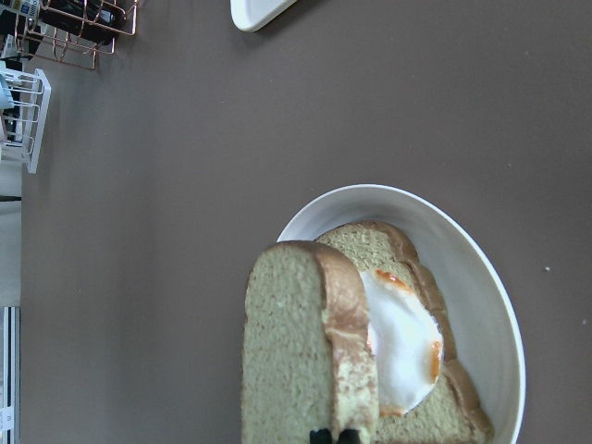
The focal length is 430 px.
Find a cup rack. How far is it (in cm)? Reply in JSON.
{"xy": [28, 92], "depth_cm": 103.9}
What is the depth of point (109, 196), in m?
0.68
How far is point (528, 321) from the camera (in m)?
0.22
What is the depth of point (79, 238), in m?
0.79
